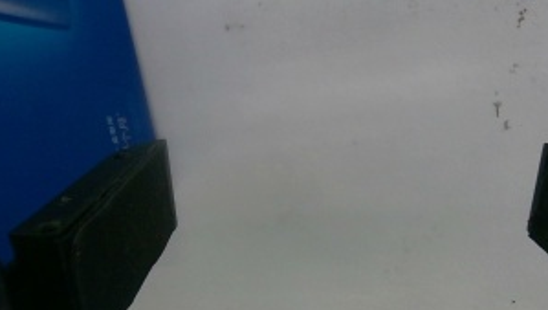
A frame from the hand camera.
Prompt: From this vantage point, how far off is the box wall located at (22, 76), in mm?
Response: Relative to the camera, the box wall located at (22, 76) sits at a depth of 151 mm.

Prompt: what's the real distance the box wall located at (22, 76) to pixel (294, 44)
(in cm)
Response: Pixel (294, 44) lies at a distance from the box wall located at (22, 76) of about 11.8 cm.

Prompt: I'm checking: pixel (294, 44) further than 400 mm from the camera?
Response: No

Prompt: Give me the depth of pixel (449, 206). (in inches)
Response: The distance between the lens and pixel (449, 206) is 8.1 in.

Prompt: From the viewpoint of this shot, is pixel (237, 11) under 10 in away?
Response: Yes

